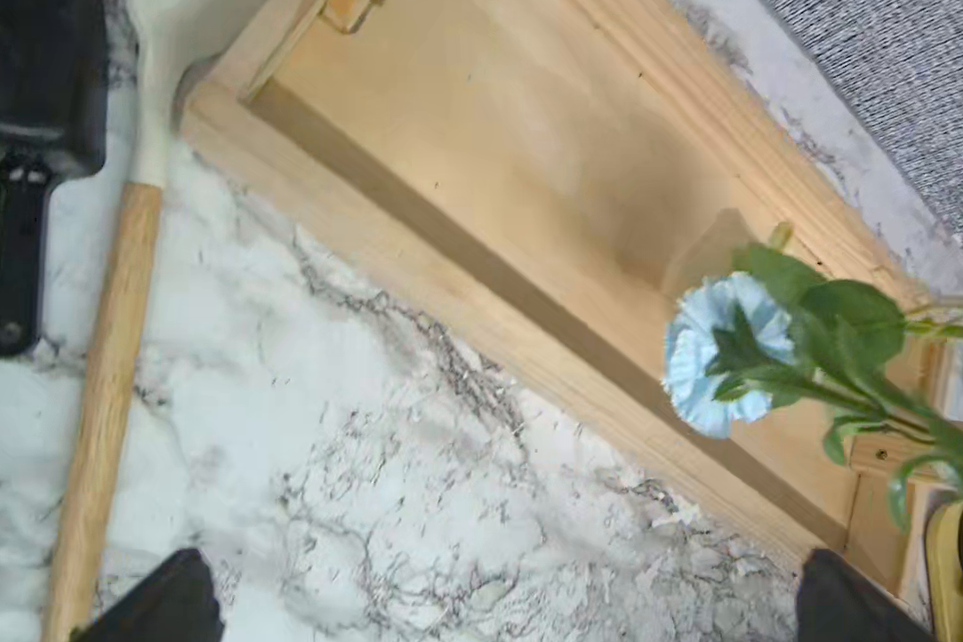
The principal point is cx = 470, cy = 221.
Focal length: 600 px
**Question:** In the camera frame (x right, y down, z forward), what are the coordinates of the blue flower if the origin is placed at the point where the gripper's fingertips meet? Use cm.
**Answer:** (10.1, -2.2, 18.4)

